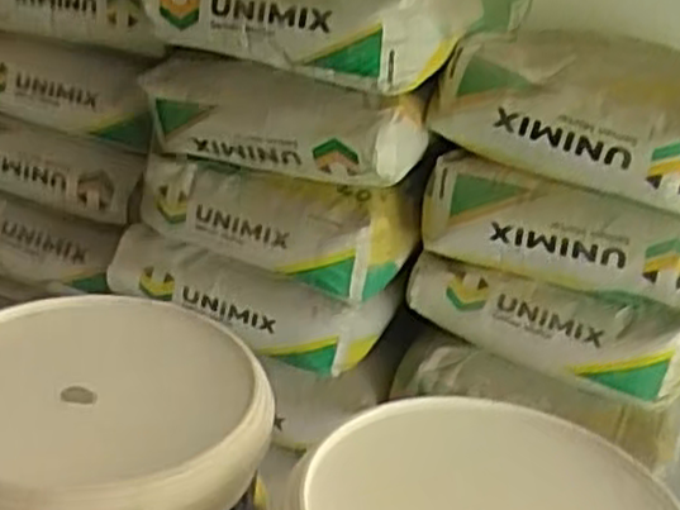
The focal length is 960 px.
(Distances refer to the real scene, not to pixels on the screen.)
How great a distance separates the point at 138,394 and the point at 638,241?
73.6 cm

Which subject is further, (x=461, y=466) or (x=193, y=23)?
(x=193, y=23)

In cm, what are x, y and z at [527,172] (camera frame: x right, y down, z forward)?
(21.3, -9.4, 110.0)

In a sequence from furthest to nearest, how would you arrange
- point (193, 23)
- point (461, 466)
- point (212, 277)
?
point (212, 277) > point (193, 23) > point (461, 466)

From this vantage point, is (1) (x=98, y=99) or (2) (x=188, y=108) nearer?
(2) (x=188, y=108)

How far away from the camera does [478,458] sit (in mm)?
499

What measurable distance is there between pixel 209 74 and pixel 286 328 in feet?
1.070

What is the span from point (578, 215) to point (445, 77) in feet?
0.720

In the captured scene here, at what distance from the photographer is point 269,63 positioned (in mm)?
1098

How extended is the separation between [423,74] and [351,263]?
9.39 inches

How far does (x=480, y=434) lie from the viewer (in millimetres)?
496

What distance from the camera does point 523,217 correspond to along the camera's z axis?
1109mm

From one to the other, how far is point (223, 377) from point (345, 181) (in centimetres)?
66.7

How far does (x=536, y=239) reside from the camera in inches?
43.56

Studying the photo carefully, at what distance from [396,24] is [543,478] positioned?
0.656 meters

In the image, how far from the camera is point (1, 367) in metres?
0.503

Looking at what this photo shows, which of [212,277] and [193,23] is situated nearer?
[193,23]

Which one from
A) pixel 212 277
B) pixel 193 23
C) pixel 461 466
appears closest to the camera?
pixel 461 466

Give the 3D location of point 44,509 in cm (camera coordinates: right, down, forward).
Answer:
(-12.5, 10.8, 40.5)

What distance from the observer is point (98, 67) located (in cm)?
126.1

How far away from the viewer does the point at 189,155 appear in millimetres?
1196

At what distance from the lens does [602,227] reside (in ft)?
3.555

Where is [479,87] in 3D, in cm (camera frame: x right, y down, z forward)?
(16.5, -19.8, 114.3)
